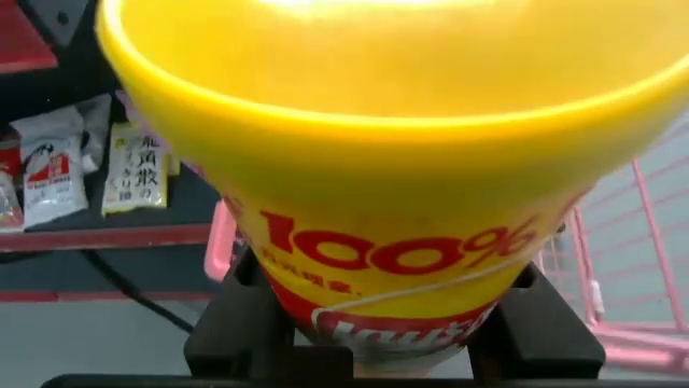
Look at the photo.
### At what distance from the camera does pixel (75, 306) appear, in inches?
43.1

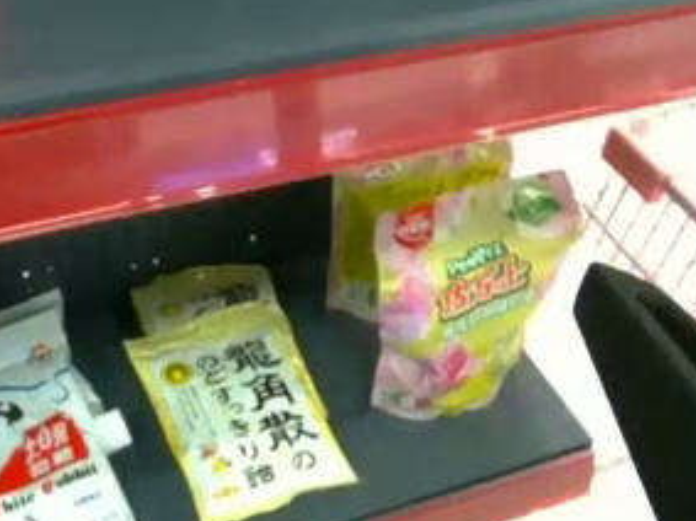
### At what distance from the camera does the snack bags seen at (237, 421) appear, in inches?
24.8

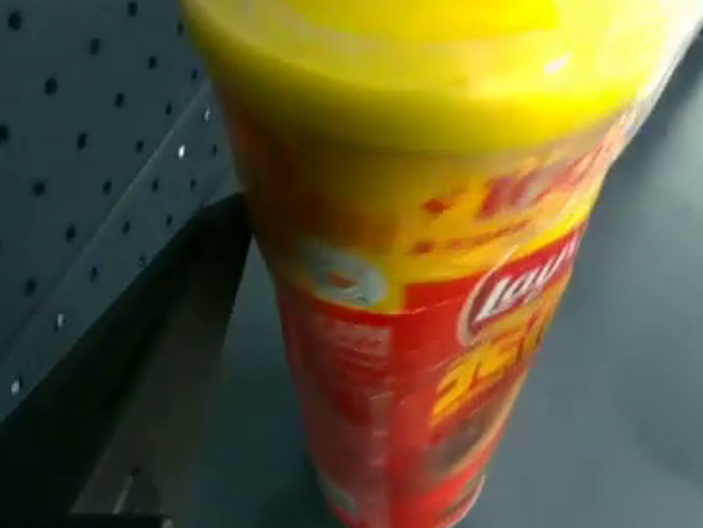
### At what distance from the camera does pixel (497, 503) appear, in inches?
9.2

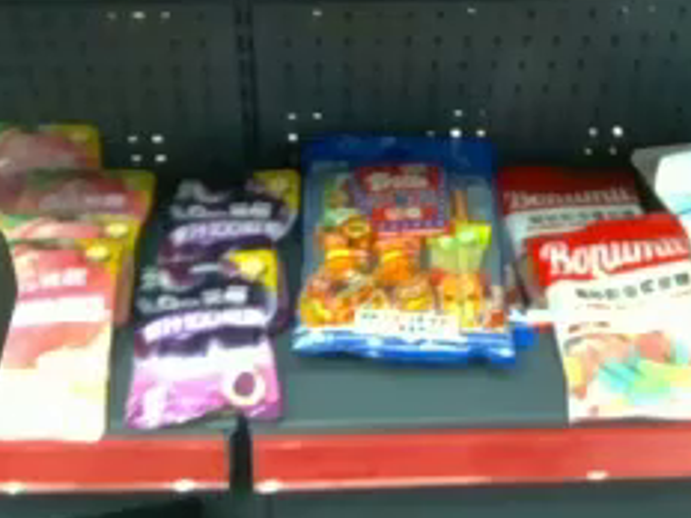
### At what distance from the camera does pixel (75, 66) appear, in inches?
31.2

